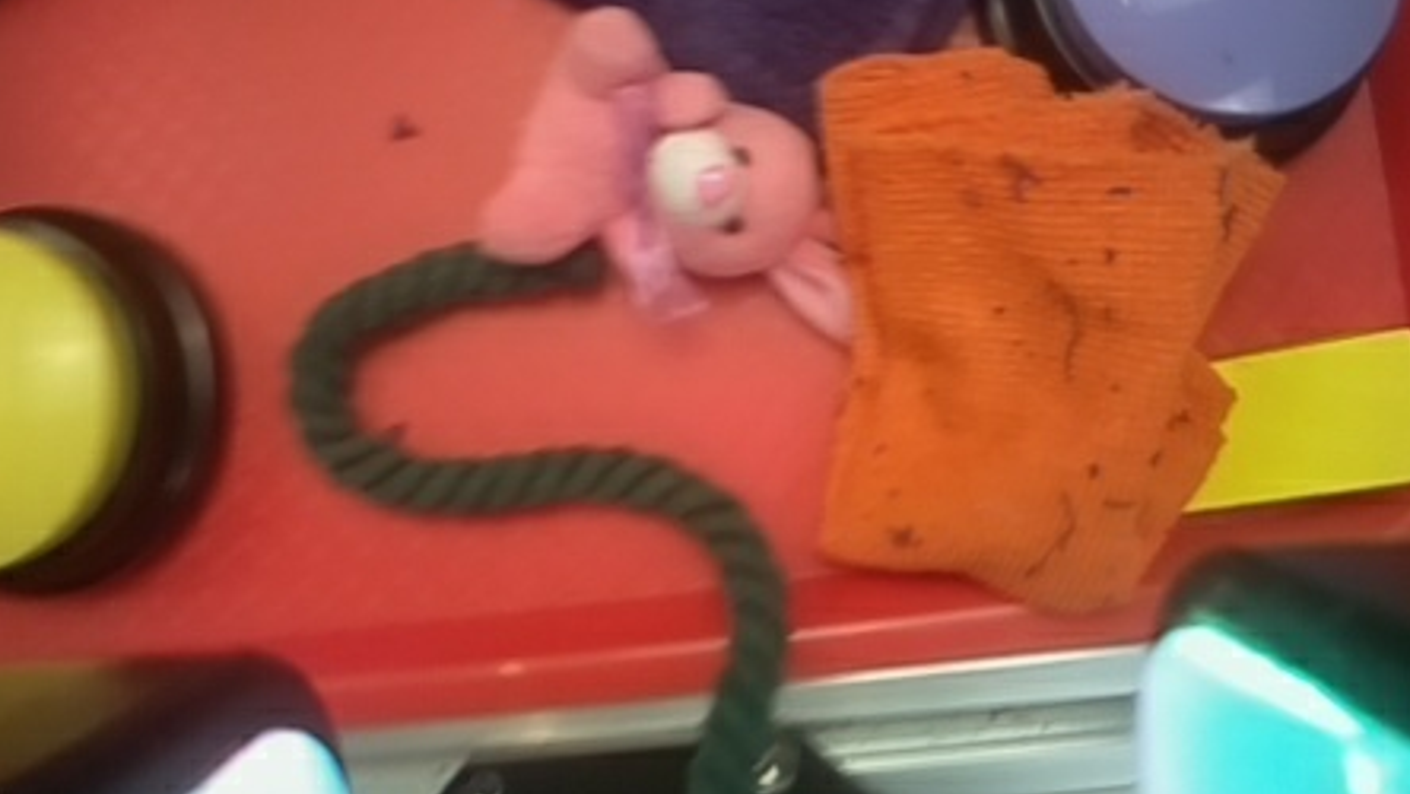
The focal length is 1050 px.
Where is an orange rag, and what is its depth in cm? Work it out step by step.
Pixel: (1043, 246)
Endpoints: (952, 570), (1060, 96)
Size in pixels = √((1060 − 952)² + (570 − 96)²) = 486 px
True size ≈ 9.5 cm
Distance from the camera = focal length × true size ÷ size in pixels = 1050 × 9.5 ÷ 486 = 20.5 cm
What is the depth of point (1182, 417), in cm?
20.0
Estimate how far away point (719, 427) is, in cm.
23.3
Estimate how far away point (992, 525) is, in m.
0.206
